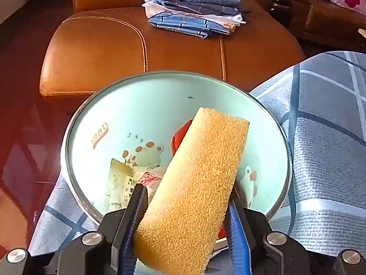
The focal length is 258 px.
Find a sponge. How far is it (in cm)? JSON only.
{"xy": [194, 191], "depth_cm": 10.2}
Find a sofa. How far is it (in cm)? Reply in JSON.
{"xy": [108, 50], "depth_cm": 79.4}
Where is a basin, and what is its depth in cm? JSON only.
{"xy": [83, 146], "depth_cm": 24.9}
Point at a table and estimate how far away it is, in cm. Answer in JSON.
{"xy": [348, 146], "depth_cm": 23.2}
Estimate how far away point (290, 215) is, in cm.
21.8
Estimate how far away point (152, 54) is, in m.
0.801
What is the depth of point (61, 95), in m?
0.760
